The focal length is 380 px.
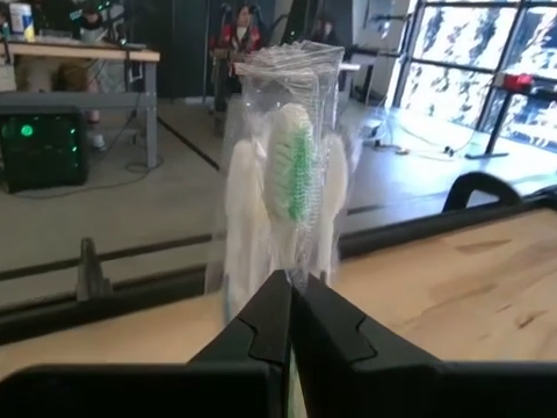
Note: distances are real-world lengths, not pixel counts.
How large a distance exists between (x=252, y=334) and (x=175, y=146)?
12.201 feet

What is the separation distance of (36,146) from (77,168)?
11.29 inches

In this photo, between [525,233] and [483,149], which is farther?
[483,149]

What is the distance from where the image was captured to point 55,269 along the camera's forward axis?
1700mm

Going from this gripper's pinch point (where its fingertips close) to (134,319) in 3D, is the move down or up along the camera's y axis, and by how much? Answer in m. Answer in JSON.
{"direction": "down", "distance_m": 0.067}

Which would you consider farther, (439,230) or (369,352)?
(439,230)

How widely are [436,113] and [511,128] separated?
39.01 inches

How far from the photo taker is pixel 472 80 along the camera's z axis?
15.429 ft

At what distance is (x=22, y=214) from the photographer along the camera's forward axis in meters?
2.13

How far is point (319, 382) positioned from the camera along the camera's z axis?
0.247ft

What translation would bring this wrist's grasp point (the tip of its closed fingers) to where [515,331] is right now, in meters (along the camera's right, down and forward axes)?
(0.206, 0.089, 0.231)

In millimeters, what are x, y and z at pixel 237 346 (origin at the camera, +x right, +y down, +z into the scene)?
(-7, 23, 62)

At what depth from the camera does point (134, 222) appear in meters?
2.19

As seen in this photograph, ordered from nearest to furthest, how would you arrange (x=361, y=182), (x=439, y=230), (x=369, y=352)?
(x=369, y=352), (x=439, y=230), (x=361, y=182)

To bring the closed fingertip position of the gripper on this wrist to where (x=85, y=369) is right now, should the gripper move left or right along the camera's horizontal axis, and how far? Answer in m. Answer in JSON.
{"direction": "left", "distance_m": 0.022}

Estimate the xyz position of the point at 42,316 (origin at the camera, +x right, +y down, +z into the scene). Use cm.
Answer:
(-16.9, 7.7, 25.7)

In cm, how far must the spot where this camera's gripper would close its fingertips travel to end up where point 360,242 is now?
33.0

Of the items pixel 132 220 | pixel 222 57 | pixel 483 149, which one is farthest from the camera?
pixel 483 149

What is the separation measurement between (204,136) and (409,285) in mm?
3841

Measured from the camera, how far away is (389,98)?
5.38m

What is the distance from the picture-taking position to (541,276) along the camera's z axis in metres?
0.43

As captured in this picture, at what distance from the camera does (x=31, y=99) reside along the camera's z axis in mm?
2395

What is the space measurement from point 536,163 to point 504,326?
458.9 centimetres

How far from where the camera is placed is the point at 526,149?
4.25 m

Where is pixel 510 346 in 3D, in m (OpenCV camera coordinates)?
(0.193, 0.115, 0.321)

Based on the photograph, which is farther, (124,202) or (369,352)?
(124,202)

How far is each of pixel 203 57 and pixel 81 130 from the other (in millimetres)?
2904
